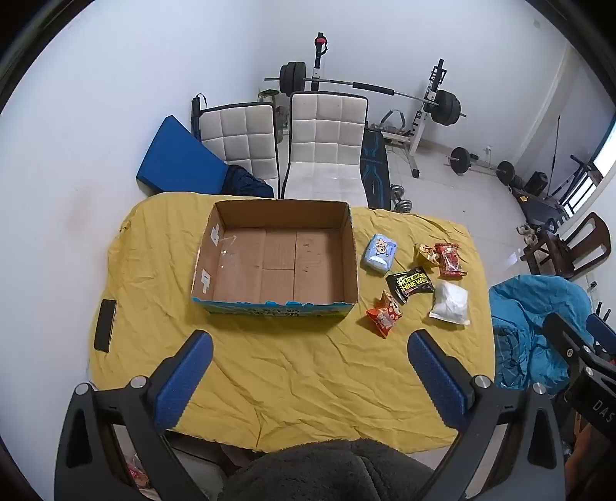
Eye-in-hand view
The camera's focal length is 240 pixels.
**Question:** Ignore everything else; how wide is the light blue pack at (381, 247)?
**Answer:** 0.08 metres

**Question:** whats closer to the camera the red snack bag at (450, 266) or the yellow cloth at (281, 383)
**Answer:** The yellow cloth

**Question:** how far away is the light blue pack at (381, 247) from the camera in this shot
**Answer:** 0.59 metres

